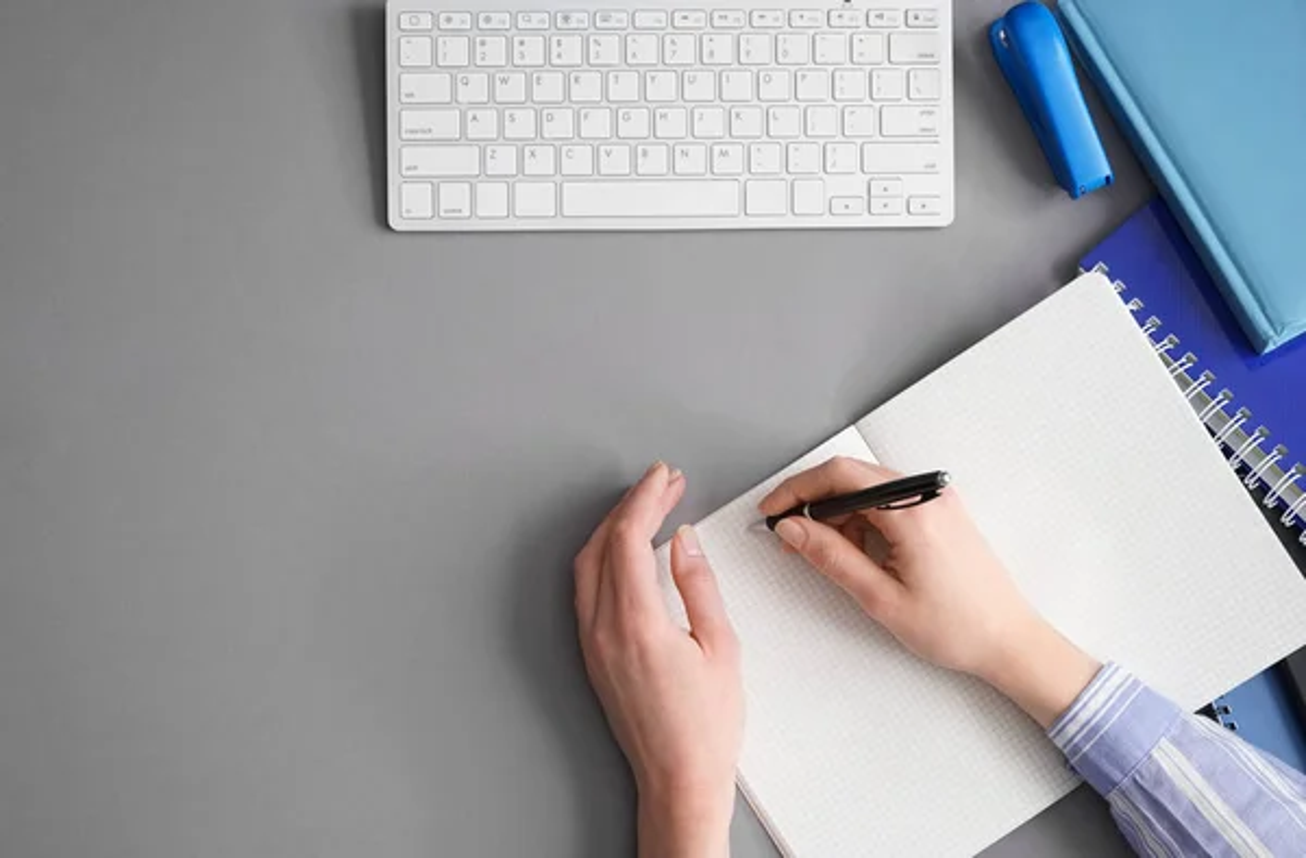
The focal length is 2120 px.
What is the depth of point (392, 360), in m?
1.101
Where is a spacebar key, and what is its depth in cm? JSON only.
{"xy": [651, 199], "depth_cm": 109.7}
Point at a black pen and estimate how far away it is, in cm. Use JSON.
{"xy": [869, 499], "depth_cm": 101.9}
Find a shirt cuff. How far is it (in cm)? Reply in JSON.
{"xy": [1113, 728], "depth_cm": 105.4}
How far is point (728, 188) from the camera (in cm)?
109.8
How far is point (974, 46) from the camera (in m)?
1.117
